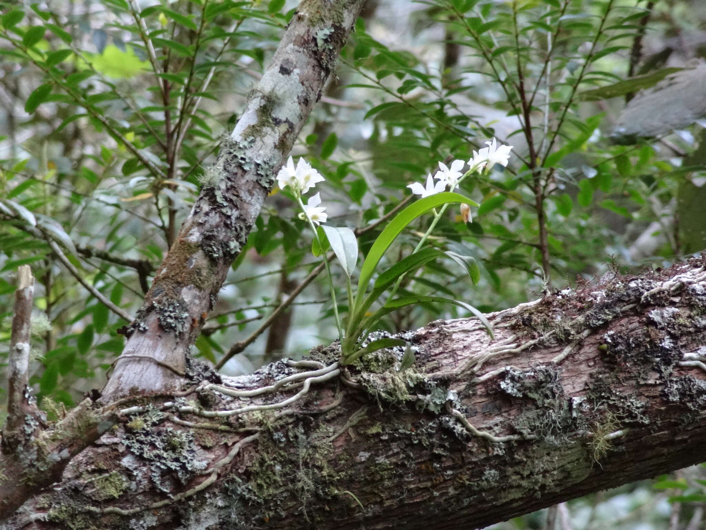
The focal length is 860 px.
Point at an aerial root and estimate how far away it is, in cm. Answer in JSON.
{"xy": [264, 407], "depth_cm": 76.0}
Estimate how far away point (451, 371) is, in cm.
79.5
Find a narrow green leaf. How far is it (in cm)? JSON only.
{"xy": [398, 229], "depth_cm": 78.3}
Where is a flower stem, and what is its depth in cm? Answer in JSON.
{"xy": [328, 270], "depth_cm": 82.1}
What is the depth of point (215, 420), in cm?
75.7
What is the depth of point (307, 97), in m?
0.902
